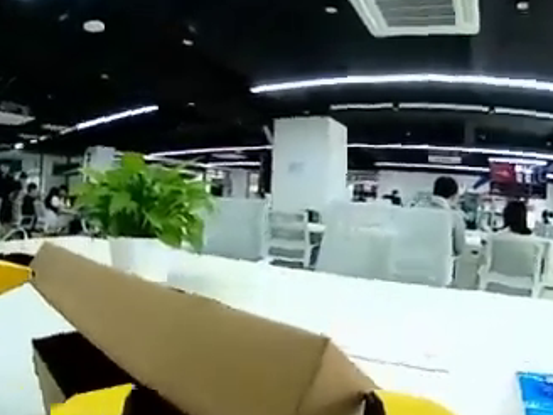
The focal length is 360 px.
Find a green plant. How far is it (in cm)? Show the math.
Location: (139, 201)
Endpoints: (137, 236), (148, 165)
Span in the image = sqrt((148 - 137)^2 + (236 - 165)^2) = 72 px
Real span: about 17.3 cm
Depth = focal length * real span / span in the image = 360 * 17.3 / 72 = 86.5 cm
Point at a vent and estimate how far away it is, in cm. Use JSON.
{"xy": [412, 0], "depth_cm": 188.2}
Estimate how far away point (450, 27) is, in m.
2.073
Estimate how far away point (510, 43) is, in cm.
225.1
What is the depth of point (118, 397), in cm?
9.8
